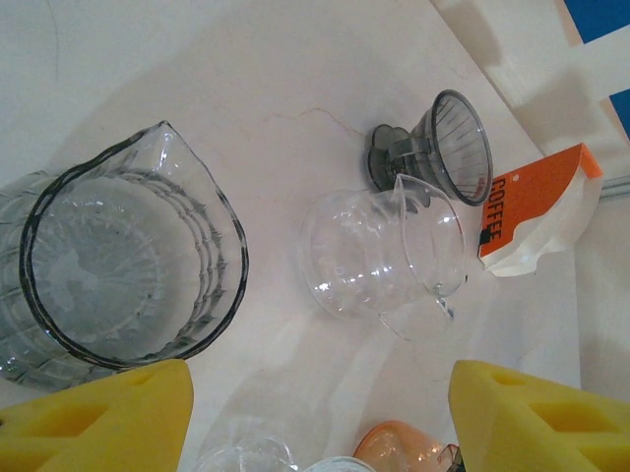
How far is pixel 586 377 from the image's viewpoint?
0.737 m

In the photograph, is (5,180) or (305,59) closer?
(5,180)

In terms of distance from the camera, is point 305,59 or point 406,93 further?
point 406,93

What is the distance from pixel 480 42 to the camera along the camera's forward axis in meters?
0.587

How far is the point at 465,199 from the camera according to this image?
1.092 feet

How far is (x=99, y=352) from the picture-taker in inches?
7.83

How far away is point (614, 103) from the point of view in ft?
2.105

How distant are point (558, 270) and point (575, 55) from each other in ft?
1.206

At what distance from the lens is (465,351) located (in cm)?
44.5

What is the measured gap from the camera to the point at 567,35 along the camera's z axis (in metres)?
0.553

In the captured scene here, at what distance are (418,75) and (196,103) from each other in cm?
31.6

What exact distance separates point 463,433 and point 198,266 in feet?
0.628

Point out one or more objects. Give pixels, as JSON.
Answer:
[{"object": "grey ribbed glass pitcher", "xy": [118, 275]}, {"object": "clear glass server", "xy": [384, 256]}]

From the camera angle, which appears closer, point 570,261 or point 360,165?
point 360,165

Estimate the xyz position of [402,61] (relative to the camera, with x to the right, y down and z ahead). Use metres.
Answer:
(0.102, -0.205, 0.453)

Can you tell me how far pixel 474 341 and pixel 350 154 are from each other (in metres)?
0.276

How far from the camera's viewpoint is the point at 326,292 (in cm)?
31.4

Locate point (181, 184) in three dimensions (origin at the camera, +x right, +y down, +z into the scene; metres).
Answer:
(-0.083, -0.032, 0.239)
